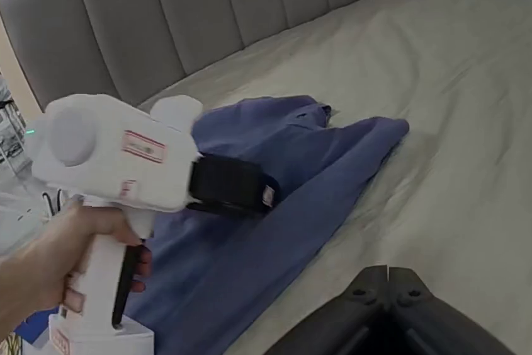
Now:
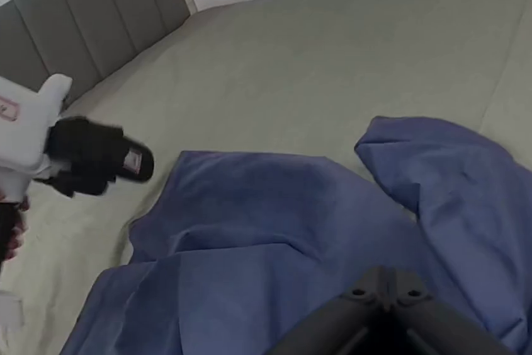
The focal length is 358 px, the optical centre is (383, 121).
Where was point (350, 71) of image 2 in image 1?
out of view
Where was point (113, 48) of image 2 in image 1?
out of view
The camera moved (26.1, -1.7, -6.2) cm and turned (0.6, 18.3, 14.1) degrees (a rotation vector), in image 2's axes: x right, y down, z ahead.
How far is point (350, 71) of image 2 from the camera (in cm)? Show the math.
Match in image 1: out of view, so can't triangulate
Depth ≈ 56.9 cm
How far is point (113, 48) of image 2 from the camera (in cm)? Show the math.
Match in image 1: out of view, so can't triangulate
Depth ≈ 91.0 cm
